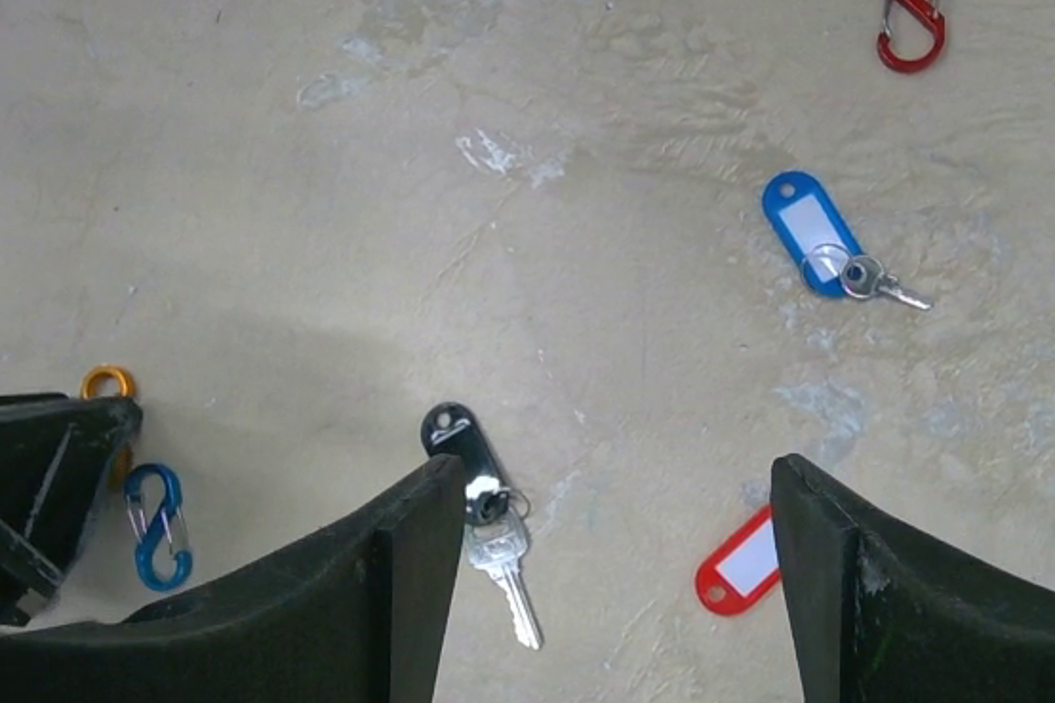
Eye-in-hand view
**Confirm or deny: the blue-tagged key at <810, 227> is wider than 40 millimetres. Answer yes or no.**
No

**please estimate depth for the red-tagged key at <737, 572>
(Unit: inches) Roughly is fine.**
Somewhere near 10 inches.

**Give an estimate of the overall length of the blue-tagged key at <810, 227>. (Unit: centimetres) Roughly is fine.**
About 4 centimetres, I think.

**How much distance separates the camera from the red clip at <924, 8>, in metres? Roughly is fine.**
Its depth is about 0.26 metres.

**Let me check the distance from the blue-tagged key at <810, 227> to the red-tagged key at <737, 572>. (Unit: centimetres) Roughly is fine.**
My estimate is 12 centimetres.

